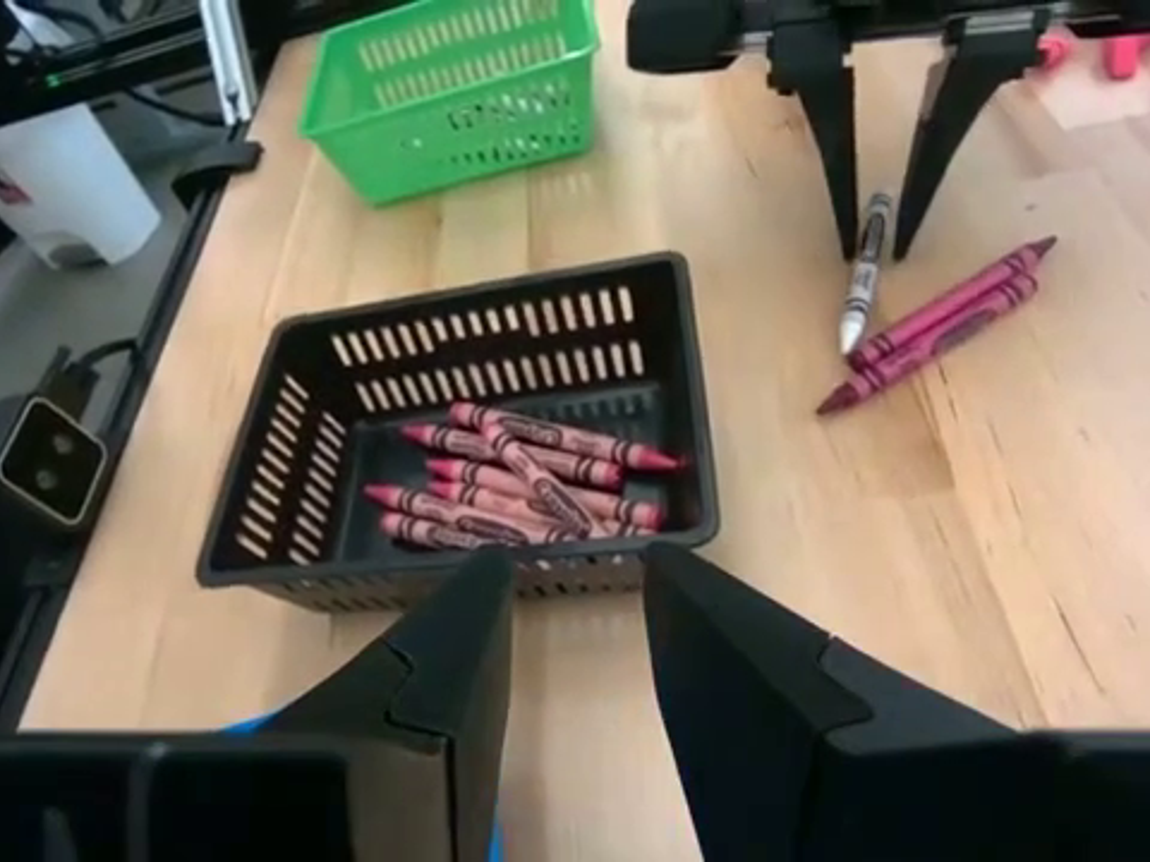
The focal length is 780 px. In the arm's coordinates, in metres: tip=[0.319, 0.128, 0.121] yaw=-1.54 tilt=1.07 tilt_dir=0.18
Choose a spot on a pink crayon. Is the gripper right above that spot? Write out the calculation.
Pink crayon: pixel (1021, 262)
Where the gripper would land: (685, 806)
Offset right in the image ≈ 0.145 m
Offset up in the image ≈ 0.171 m
Image right, in the arm's axes = (cos(yaw), sin(yaw)) = (cos(-1.54), sin(-1.54)) = (0.031, -1.000)
Image up, in the arm's axes = (-sin(yaw), cos(yaw)) = (1.000, 0.031)
Move = offset right × image right + offset up × image up = 0.145 × (0.031, -1.000) + 0.171 × (1.000, 0.031) = (0.175, -0.140) m
Goal = tip + move = (0.319, 0.128) + (0.175, -0.140) = (0.494, -0.012) m
Distance to move = √(0.175² + (-0.140)²) = 0.224 m
Lined up (within 0.02 m)? 0.224 ≥ 0.02, so no
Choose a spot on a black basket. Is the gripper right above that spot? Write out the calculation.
Black basket: pixel (561, 345)
Where the gripper would land: (685, 806)
Offset right in the image ≈ -0.022 m
Offset up in the image ≈ 0.155 m
Image right, in the arm's axes = (cos(yaw), sin(yaw)) = (cos(-1.54), sin(-1.54)) = (0.031, -1.000)
Image up, in the arm's axes = (-sin(yaw), cos(yaw)) = (1.000, 0.031)
Move = offset right × image right + offset up × image up = -0.022 × (0.031, -1.000) + 0.155 × (1.000, 0.031) = (0.154, 0.027) m
Goal = tip + move = (0.319, 0.128) + (0.154, 0.027) = (0.473, 0.155) m
Distance to move = √(0.154² + 0.027²) = 0.156 m
Lined up (within 0.02 m)? 0.156 ≥ 0.02, so no
